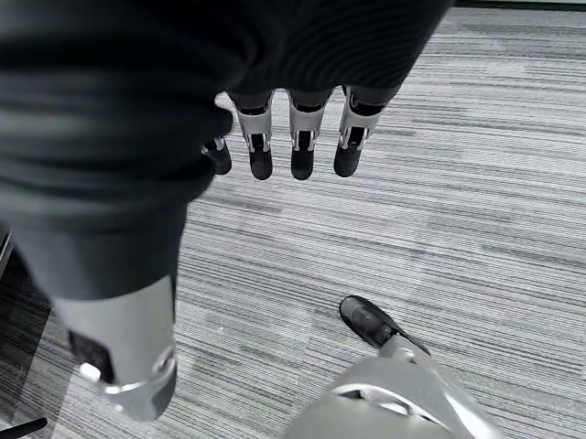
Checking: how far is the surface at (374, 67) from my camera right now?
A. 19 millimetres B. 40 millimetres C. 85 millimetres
C.
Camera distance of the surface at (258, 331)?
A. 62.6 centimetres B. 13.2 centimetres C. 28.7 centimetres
A.
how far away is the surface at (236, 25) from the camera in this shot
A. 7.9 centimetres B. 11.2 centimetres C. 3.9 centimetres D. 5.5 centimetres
D.
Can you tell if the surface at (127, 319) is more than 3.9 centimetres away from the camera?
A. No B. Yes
B.
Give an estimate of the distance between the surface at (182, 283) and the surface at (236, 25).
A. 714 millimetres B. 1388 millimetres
A.
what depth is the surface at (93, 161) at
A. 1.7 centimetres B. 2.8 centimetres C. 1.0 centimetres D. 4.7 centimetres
D.
